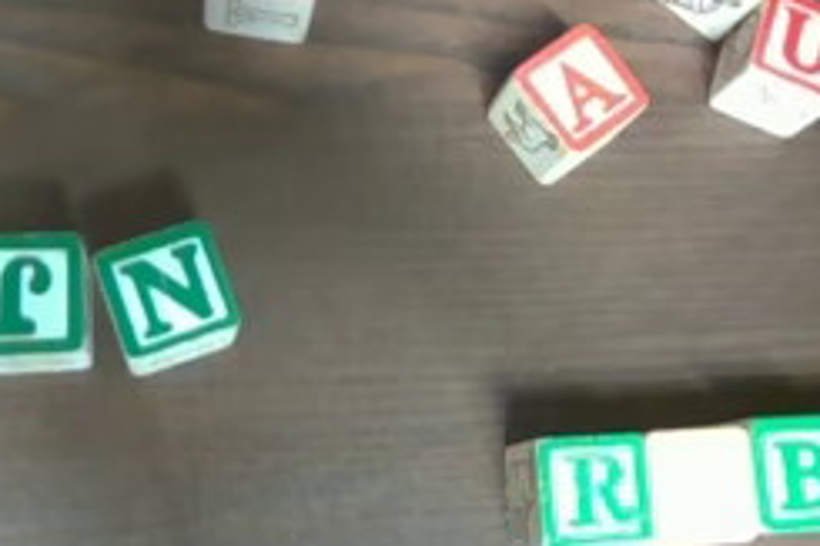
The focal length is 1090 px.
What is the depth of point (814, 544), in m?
0.320
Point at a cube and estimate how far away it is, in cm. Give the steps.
Position in the image: (567, 98)
Endpoints: (509, 144), (622, 60)
Apparent span = √((622 − 509)² + (144 − 60)²) = 141 px
True span ≈ 4.0 cm
Distance from the camera = focal length × true span / apparent span = 1090 × 4.0 / 141 = 30.9 cm
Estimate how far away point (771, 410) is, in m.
0.326
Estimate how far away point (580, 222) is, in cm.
32.7
